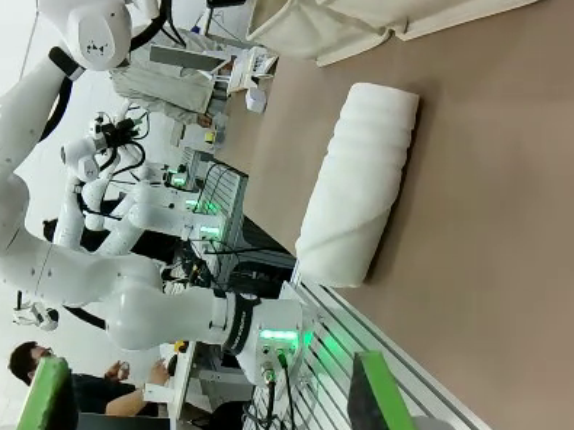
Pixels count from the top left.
In this image, the surface at (x=249, y=157) is behind the white towel @ (x=359, y=185) by roughly 1.62 metres.
In this image, the surface at (x=10, y=5) is behind the surface at (x=323, y=69) by roughly 3.66 metres.
In this image, the surface at (x=366, y=256) is behind the surface at (x=566, y=420) by roughly 0.27 metres.
In this image, the surface at (x=406, y=130) is behind the surface at (x=535, y=185) by roughly 0.17 metres.
The real-world distance between the surface at (x=366, y=256) and the white towel @ (x=359, y=185) is approximately 0.08 metres.
